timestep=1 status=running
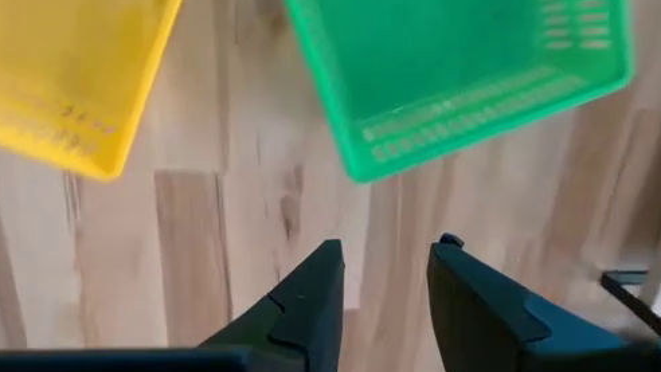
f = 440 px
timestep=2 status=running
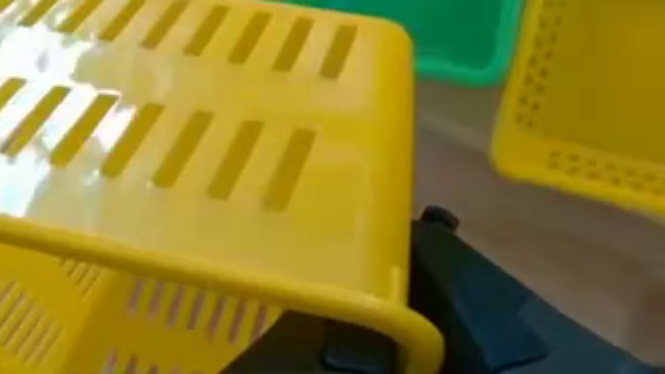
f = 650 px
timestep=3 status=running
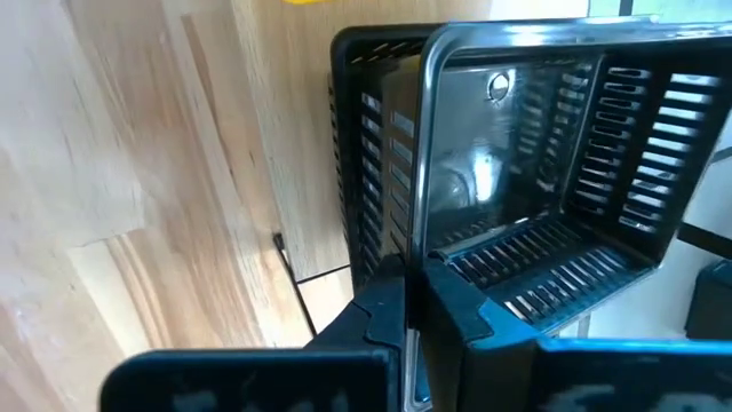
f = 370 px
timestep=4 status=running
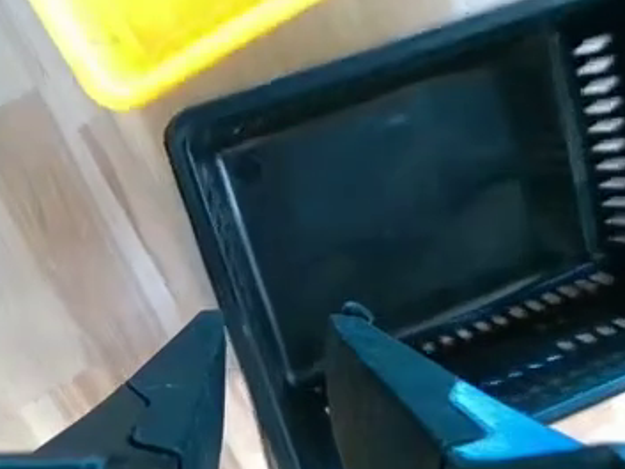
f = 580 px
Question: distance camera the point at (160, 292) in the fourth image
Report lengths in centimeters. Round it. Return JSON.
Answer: {"estimate_cm": 25}

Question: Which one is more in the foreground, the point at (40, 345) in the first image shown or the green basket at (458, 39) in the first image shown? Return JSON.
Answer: {"estimate": "green basket at (458, 39) in the first image shown"}

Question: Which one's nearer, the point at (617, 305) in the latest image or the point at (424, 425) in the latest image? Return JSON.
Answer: {"estimate": "point at (424, 425) in the latest image"}

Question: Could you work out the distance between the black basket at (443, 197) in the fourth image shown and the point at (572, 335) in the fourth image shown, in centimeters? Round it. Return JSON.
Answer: {"estimate_cm": 7}

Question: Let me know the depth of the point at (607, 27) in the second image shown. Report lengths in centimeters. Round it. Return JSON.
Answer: {"estimate_cm": 27}

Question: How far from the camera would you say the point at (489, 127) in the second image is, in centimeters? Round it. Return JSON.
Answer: {"estimate_cm": 32}

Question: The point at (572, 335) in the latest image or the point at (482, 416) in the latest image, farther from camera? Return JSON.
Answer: {"estimate": "point at (572, 335) in the latest image"}

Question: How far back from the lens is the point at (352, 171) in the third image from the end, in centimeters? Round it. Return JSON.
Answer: {"estimate_cm": 9}

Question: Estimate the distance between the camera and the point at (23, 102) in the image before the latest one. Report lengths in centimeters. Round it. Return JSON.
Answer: {"estimate_cm": 16}

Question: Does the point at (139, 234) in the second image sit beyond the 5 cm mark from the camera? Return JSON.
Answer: {"estimate": true}

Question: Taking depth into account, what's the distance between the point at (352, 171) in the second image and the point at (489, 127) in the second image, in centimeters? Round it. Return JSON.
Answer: {"estimate_cm": 25}

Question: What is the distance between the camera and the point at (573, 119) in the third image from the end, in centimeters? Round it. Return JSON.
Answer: {"estimate_cm": 27}

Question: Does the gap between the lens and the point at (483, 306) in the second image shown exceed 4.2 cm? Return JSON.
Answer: {"estimate": true}

